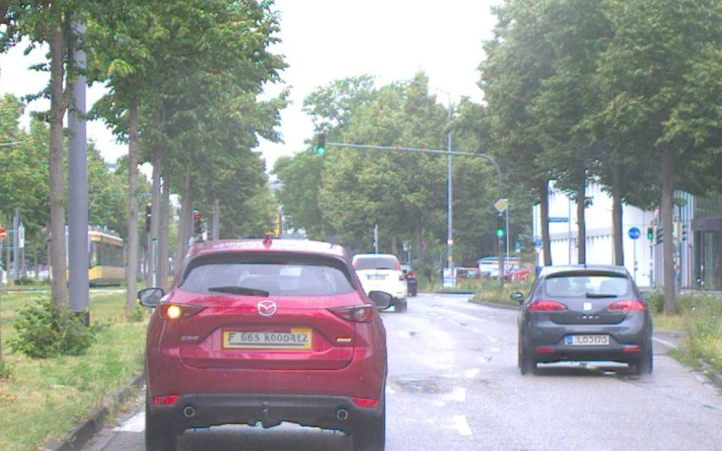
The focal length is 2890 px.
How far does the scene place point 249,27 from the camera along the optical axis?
58.2 m

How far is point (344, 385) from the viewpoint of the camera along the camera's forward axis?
20.8m

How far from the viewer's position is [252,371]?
20.9 m

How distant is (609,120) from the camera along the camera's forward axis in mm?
76836

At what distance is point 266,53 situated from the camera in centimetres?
5862

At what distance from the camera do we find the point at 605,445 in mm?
24509

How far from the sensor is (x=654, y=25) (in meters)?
67.1
